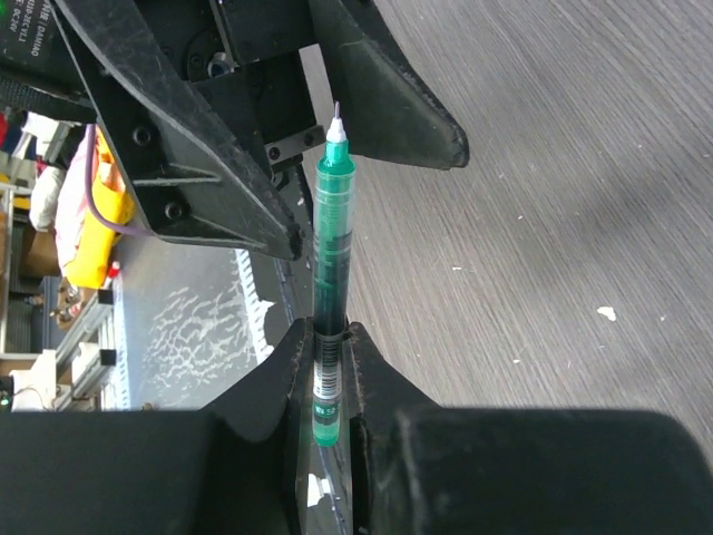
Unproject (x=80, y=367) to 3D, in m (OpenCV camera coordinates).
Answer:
(-0.501, 0.181, 0.848)

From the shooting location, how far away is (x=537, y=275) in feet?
1.021

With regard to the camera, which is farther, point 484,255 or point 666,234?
point 484,255

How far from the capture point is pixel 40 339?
339.6 cm

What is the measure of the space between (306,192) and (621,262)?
30.2 cm

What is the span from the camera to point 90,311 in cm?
84.2

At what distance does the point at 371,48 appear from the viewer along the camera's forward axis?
0.184 m

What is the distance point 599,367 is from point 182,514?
0.288 meters

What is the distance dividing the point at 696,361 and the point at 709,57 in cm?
16.1

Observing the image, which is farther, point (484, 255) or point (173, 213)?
point (484, 255)

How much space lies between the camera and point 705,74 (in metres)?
0.264

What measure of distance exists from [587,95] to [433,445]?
12.89 inches

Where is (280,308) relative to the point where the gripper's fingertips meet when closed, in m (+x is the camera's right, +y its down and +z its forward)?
(-0.069, 0.022, 0.341)

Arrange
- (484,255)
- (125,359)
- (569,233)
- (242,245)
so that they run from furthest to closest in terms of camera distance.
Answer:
(125,359)
(484,255)
(569,233)
(242,245)

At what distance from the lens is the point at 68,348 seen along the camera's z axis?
0.917 m

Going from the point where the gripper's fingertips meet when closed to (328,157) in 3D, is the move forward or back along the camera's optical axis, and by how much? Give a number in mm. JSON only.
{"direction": "back", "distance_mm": 43}

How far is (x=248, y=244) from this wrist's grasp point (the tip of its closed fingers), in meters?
0.037

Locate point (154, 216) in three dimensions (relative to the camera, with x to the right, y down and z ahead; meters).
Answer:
(-0.077, -0.019, 0.179)

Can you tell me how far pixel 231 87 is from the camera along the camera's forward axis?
7.52 inches

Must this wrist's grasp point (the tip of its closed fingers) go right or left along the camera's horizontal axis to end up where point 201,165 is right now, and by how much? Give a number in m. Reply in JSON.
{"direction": "left", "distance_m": 0.041}

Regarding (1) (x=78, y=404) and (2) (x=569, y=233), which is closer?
(2) (x=569, y=233)

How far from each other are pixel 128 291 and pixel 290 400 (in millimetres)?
793

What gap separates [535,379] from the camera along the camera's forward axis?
303 millimetres

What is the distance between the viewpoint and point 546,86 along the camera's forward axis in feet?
1.072

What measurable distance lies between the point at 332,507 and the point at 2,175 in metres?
5.075

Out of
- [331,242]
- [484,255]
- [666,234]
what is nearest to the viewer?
[331,242]

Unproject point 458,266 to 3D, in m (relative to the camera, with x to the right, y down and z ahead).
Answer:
(0.074, 0.000, 0.354)
